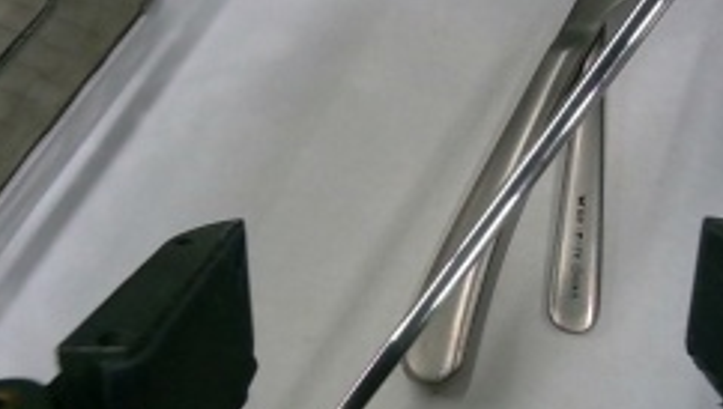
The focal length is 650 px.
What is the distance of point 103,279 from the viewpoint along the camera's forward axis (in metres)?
0.189

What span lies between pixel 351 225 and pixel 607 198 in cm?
7.4

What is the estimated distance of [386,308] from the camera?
17.5 cm

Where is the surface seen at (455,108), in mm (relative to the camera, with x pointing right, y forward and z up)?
(30, 199, 30)

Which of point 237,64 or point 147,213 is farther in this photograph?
point 237,64

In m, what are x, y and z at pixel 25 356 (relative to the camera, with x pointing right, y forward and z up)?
(-0.090, 0.182, -0.041)

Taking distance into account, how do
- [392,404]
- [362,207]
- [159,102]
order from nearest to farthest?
[392,404] → [362,207] → [159,102]

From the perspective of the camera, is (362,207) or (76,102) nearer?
(362,207)

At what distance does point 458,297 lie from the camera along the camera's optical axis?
172 millimetres

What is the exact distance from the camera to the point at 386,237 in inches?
7.24

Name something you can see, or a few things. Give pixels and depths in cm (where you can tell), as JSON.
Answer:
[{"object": "thin metal stick", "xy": [491, 213]}, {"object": "fork", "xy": [581, 213], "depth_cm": 17.5}]

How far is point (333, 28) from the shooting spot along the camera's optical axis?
21.9 cm

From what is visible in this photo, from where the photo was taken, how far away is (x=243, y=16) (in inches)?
8.88

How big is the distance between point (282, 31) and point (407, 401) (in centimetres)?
12.8

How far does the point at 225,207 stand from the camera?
0.195 metres

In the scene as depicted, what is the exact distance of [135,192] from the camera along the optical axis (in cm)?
20.1

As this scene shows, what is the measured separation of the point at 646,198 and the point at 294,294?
0.103 meters

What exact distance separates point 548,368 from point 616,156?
67 millimetres
